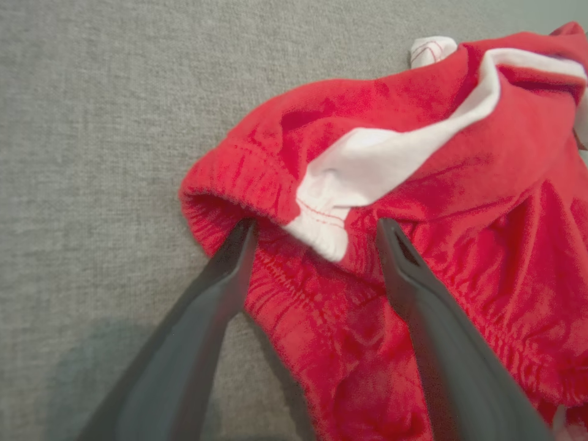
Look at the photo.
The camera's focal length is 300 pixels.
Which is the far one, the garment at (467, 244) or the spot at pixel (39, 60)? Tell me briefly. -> Looks like the garment at (467, 244).
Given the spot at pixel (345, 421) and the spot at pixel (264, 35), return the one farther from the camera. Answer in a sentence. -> It would be the spot at pixel (264, 35).
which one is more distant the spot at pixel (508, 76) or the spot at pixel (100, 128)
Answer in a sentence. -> It would be the spot at pixel (508, 76).
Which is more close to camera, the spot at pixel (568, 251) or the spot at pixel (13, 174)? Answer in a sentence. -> The spot at pixel (13, 174) is closer.
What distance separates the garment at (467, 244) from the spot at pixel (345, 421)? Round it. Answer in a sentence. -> I'd say 3 inches.
